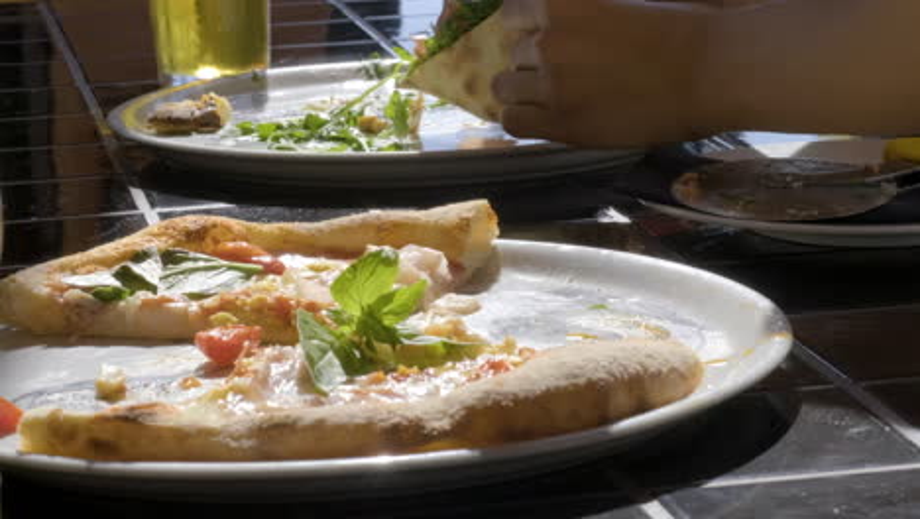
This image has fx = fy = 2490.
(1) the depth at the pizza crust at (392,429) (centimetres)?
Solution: ~90.5 cm
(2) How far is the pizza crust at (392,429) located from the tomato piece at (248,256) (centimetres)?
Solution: ~25.4 cm
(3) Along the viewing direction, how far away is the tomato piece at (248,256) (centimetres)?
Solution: ~113.9 cm
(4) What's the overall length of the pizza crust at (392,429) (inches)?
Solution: ~9.7 in
